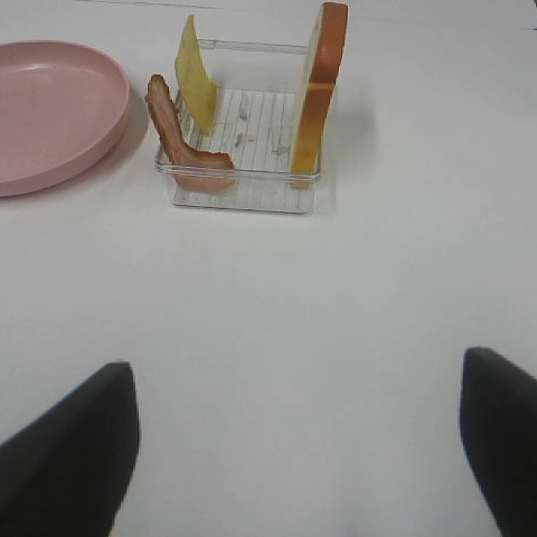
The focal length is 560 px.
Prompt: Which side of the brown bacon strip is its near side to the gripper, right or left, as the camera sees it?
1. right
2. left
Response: 1. right

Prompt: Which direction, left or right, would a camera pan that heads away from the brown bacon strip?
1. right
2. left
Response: 1. right

